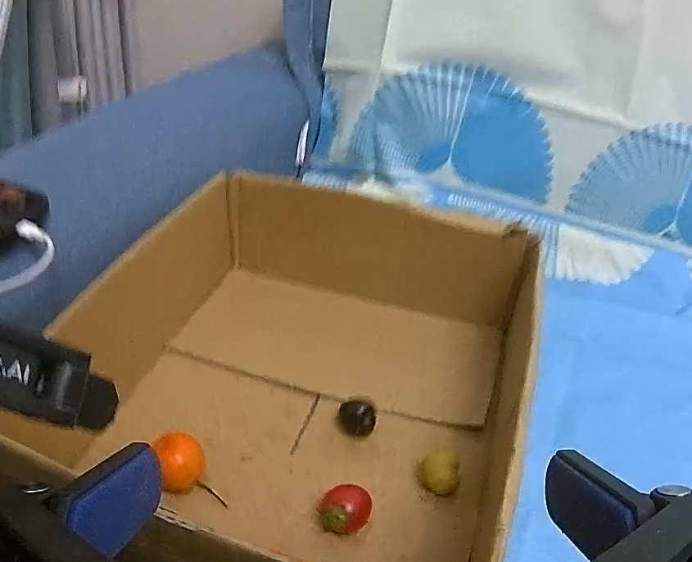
Does the camera see the point at (593, 13) at a greater distance than the point at (42, 179)? -> Yep
Estimate how far the point at (146, 491) lies from the point at (42, 179) in the physical scene. Measure in inches. Digits only. -> 16.5
Compute the depth difference, the point at (572, 94) minus the point at (67, 389). Measure in inches. Digits only. -> 21.1
